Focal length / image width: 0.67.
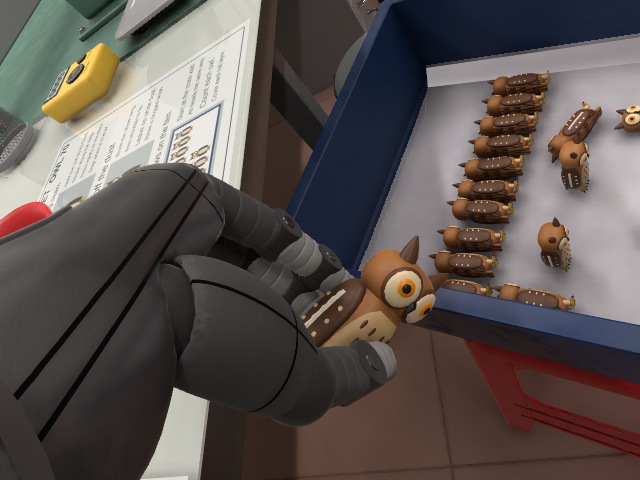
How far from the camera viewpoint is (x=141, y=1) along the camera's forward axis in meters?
0.565

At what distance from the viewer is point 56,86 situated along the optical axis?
0.540 m

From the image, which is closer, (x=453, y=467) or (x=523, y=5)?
(x=523, y=5)

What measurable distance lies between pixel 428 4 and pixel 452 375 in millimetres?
684

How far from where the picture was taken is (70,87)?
1.675 feet

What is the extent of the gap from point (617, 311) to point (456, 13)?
38.7 cm

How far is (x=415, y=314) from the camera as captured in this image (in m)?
0.144

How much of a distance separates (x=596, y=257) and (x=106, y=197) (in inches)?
17.72

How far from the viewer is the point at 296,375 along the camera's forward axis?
8.9 cm

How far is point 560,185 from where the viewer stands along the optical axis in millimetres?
468

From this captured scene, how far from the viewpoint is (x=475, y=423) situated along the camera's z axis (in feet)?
2.728

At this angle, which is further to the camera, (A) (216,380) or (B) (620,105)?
(B) (620,105)

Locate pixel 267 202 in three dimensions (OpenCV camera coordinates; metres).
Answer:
(-0.178, -0.127, 1.482)

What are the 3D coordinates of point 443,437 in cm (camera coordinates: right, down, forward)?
(24.0, 38.3, 84.9)

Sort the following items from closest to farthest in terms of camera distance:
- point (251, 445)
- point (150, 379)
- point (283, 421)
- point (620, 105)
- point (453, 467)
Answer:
1. point (150, 379)
2. point (283, 421)
3. point (620, 105)
4. point (453, 467)
5. point (251, 445)

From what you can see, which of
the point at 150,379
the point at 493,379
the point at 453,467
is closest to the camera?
the point at 150,379

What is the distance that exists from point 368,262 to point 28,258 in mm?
106

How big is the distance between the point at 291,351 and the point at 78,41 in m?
0.838

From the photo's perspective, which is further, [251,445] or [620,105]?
[251,445]

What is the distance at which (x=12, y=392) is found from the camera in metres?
0.048

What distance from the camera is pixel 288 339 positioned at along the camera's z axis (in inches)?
3.40

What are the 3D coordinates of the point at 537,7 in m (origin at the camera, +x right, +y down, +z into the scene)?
(0.245, -0.262, 0.493)

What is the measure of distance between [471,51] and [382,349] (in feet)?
1.832
